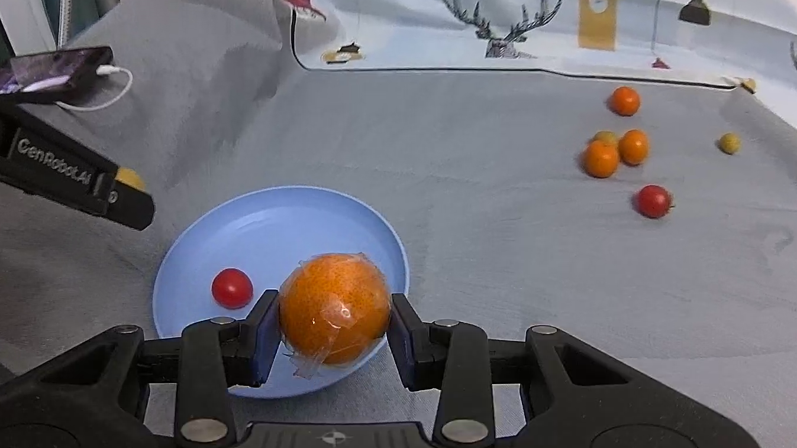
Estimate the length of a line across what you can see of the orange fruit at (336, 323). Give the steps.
Actual size ≈ 3.4 cm
Edges: (329, 254), (340, 363)
Apparent size = √((340 − 329)² + (363 − 254)²) = 110 px
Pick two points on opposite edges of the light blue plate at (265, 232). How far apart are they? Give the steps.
Actual size ≈ 19.6 cm
Edges: (157, 274), (393, 230)
Apparent size = √((393 − 157)² + (274 − 230)²) = 240 px
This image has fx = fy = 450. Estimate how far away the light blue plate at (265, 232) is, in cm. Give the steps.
Distance = focal length × actual size / apparent size = 450 × 19.6 / 240 = 36.8 cm
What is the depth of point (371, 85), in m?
0.569
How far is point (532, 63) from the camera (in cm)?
54.4
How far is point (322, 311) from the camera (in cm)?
12.3
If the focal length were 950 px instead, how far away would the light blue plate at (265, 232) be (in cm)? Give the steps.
Distance = focal length × actual size / apparent size = 950 × 19.6 / 240 = 77.6 cm
